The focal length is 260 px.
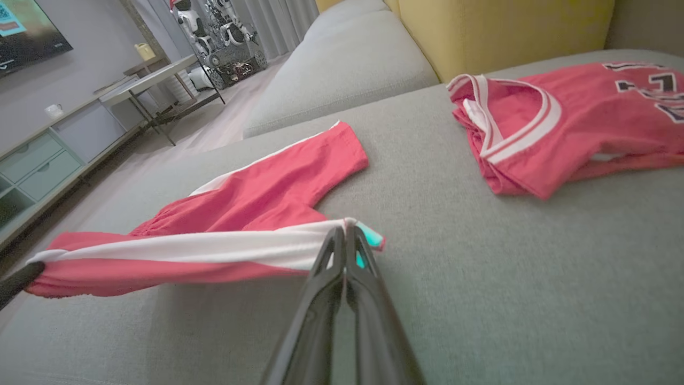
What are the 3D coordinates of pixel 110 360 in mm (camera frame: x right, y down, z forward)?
(-254, 161, 277)

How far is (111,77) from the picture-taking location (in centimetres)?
244.2

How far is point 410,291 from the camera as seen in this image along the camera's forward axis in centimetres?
21.2

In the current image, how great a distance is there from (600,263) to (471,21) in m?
0.521

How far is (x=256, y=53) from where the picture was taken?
3086 mm

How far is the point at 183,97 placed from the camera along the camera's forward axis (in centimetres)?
302.8

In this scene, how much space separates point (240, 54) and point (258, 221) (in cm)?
350.7

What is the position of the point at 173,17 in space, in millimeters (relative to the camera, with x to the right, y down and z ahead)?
(-2067, -2409, 3124)

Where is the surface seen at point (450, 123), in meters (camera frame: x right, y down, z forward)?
(0.138, -0.115, 0.335)

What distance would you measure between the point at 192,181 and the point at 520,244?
0.498m

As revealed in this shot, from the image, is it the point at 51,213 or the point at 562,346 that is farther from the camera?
the point at 51,213

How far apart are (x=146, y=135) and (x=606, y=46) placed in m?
3.324

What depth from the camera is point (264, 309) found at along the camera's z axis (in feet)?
0.810

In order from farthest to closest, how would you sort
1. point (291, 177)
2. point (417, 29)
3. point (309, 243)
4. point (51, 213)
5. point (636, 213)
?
point (51, 213) > point (417, 29) > point (291, 177) > point (636, 213) > point (309, 243)

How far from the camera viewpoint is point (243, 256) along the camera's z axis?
0.139 meters

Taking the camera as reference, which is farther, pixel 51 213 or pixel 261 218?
pixel 51 213

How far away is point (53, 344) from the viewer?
31.8 centimetres

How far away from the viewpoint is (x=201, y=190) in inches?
14.85

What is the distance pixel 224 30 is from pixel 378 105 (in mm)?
3439

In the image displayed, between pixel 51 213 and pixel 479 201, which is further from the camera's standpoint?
pixel 51 213

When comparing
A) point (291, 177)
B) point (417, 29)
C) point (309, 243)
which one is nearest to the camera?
point (309, 243)

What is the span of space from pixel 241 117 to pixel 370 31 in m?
1.358

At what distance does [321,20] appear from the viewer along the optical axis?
1976 millimetres
